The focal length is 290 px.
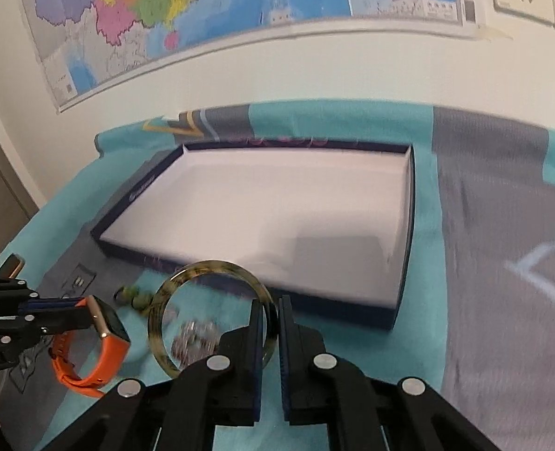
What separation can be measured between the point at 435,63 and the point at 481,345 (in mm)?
307

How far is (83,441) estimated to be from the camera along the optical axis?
40 mm

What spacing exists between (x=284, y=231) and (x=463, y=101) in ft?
0.924

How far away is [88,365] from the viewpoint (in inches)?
7.02

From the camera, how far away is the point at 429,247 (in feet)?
0.659

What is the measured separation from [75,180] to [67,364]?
1.612ft

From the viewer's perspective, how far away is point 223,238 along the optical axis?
0.257 metres

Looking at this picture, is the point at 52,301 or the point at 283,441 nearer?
the point at 283,441

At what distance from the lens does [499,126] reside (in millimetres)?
259

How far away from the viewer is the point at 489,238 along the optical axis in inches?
7.44

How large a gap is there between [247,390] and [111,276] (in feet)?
0.801

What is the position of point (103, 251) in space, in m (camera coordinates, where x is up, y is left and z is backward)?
(-0.027, 0.191, -0.272)

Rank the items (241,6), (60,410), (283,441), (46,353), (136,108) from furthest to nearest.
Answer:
(136,108)
(241,6)
(46,353)
(60,410)
(283,441)

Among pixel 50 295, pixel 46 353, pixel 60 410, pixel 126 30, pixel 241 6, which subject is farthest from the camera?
pixel 126 30

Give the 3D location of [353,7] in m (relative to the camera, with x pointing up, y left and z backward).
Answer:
(0.261, -0.092, -0.259)

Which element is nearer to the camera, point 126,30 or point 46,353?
point 46,353

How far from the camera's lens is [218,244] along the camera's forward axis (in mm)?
252

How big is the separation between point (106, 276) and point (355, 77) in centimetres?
37.5

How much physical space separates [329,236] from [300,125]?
209mm

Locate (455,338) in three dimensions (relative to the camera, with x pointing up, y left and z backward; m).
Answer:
(-0.069, -0.112, -0.143)

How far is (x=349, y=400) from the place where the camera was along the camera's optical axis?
0.060 m

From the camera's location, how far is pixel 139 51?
39.7 centimetres

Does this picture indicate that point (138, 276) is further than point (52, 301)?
Yes
